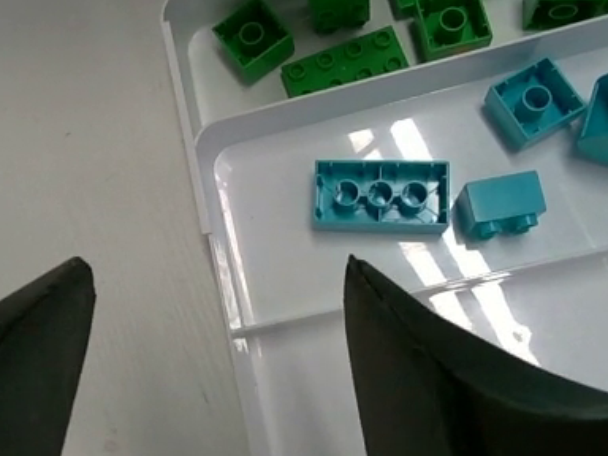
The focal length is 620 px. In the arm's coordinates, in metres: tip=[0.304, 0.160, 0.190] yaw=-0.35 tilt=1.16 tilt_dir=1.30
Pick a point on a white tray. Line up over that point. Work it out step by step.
White tray: pixel (600, 298)
Going straight down, the gripper lands at: (291, 329)
Offset right in the picture ≈ 0.147 m
Offset up in the picture ≈ 0.012 m
Picture right, in the arm's axes = (cos(yaw), sin(yaw)) = (cos(-0.35), sin(-0.35)) = (0.939, -0.343)
Picture up, in the arm's axes = (-sin(yaw), cos(yaw)) = (0.343, 0.939)
Move = offset right * picture right + offset up * picture up = 0.147 * (0.939, -0.343) + 0.012 * (0.343, 0.939) = (0.142, -0.039) m
Goal = tip + move = (0.304, 0.160) + (0.142, -0.039) = (0.446, 0.121) m
Length of the move = sqrt(0.142^2 + (-0.039)^2) = 0.147 m
Lined up before moving (within 0.02 m)? 0.147 >= 0.02, so no
